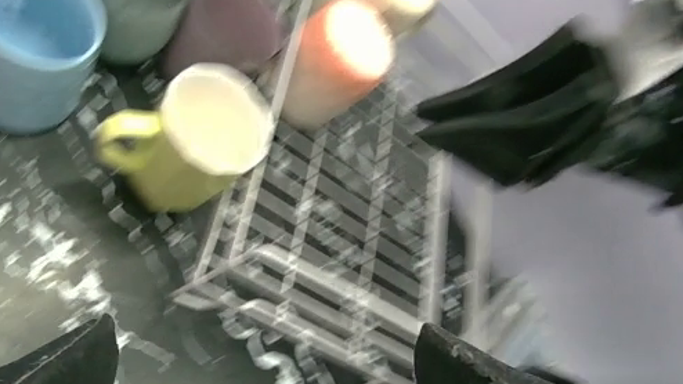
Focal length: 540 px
Prompt: Suppose this picture is shown in a mirrored, selfie-style preview. Does the blue mug at column 22, row 29 appear on the right or left side of the yellow-green mug at column 183, row 151?
Response: Right

Prompt: Which way could the yellow-green mug at column 183, row 151 slide in the image and risk hitting the blue mug at column 22, row 29, left or right?
Response: Left

